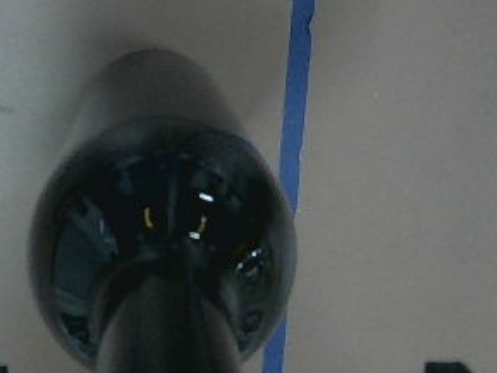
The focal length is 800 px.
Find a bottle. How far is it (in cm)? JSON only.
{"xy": [164, 238], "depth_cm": 17.9}
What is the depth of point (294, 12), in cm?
34.8
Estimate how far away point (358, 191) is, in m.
0.367
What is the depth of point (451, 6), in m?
0.349
